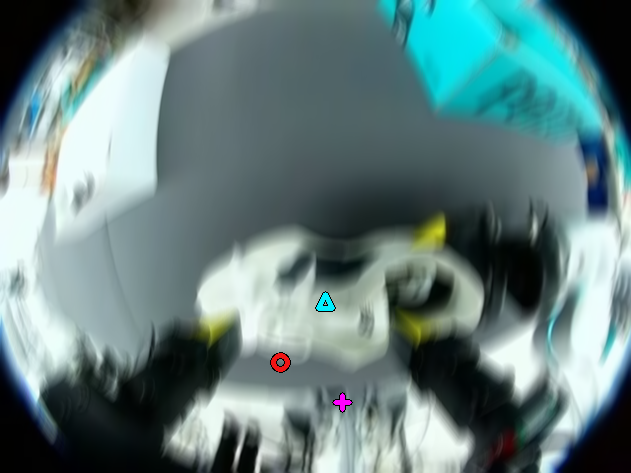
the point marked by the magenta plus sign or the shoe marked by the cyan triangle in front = shoe marked by the cyan triangle
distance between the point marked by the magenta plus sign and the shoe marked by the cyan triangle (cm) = 107.5
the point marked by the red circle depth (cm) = 26.8
